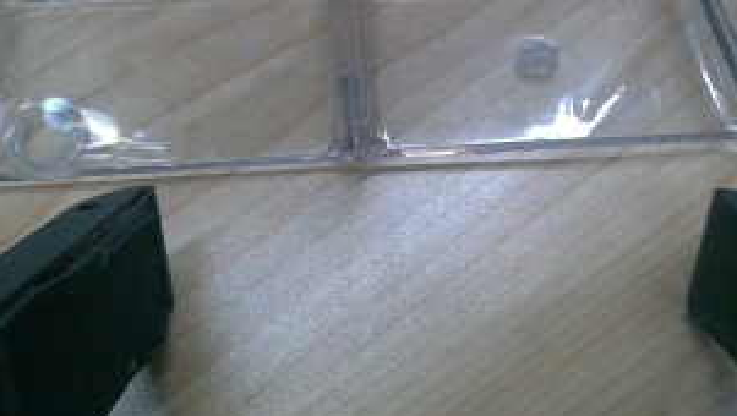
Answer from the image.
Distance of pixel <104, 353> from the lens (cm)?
7.0 centimetres.
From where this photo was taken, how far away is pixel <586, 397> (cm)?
8.8 centimetres.
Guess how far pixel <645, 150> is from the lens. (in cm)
10.7 centimetres.
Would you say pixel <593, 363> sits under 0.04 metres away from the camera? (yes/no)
No.
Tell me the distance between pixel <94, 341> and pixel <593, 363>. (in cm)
7.8 centimetres.
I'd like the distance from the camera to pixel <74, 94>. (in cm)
11.7 centimetres.
